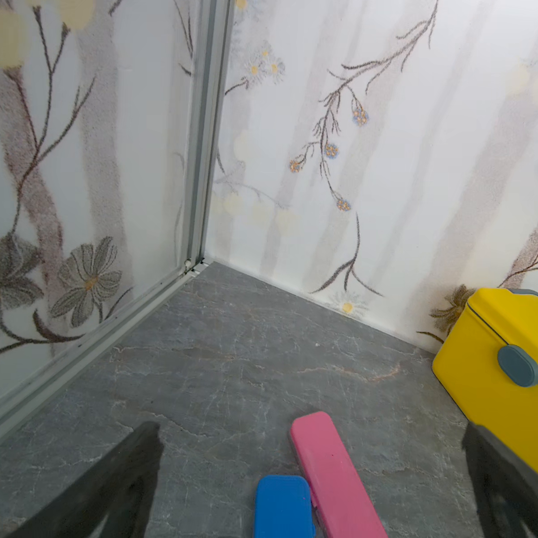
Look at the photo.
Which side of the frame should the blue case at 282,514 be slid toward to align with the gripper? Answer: Right
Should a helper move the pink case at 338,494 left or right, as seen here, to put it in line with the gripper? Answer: Left
